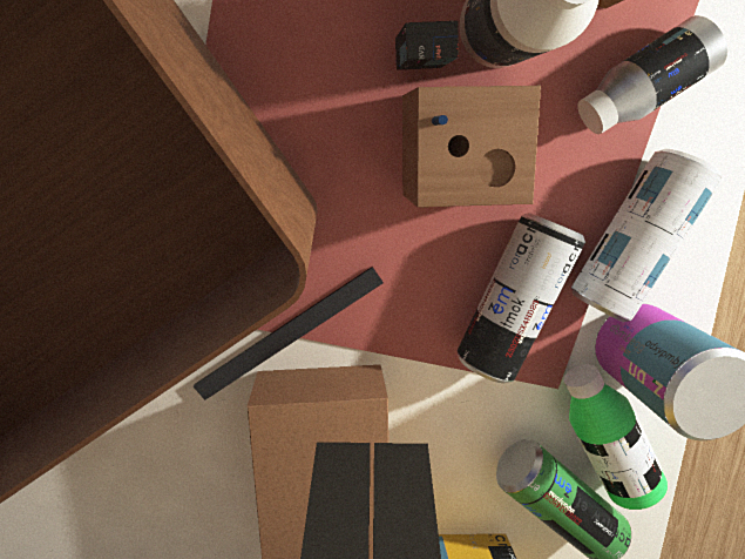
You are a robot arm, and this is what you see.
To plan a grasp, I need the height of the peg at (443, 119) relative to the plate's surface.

23 mm

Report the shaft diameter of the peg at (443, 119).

6 mm

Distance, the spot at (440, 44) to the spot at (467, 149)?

71 mm

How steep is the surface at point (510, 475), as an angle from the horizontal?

90°

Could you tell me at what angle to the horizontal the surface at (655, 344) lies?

90°

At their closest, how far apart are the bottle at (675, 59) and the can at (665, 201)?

30 mm

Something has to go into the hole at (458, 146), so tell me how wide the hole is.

15 mm

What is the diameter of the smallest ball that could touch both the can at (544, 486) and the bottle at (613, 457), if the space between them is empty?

5 mm

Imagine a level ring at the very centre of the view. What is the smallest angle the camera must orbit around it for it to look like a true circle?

16°

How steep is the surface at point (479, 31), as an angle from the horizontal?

90°

